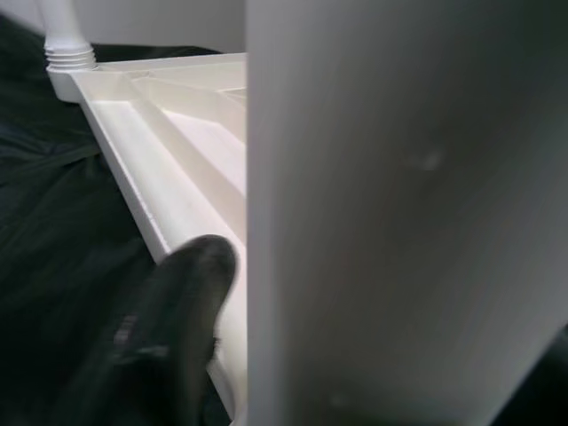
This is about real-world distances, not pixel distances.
Q1. how far is it the point at x=368, y=275 to the point at x=476, y=169
A rough figure will do.
A1. Approx. 25 mm.

Q2. Estimate the distance between the camera and the point at x=398, y=273. A rough figure will do.
A2. Approx. 61 mm.

Q3. Depth of the point at x=445, y=180 from the viewer? A rough figure will do.
A3. Approx. 53 mm.

Q4. The point at x=445, y=180 from the point at x=498, y=342, distance? A rough figure will do.
A4. Approx. 36 mm.

Q5. At what distance from the camera does the point at x=453, y=155 appear? A rough figure will do.
A5. Approx. 51 mm.

Q6. What distance separates the point at x=524, y=232 from the camera? A rough figure will do.
A6. Approx. 55 mm.

Q7. Let me know whether the point at x=498, y=342 is farther from the camera than 100 mm.
A7. Nope.

